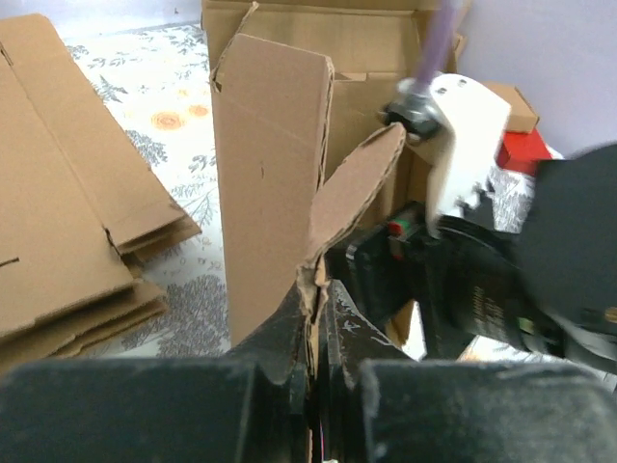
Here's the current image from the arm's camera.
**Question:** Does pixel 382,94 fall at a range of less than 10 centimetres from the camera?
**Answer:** nope

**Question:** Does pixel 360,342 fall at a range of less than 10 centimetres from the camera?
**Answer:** yep

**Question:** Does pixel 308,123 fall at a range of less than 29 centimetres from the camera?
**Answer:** yep

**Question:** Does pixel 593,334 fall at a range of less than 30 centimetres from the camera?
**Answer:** yep

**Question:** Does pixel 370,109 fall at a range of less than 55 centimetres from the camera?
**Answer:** yep

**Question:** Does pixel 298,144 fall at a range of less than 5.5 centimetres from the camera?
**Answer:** nope

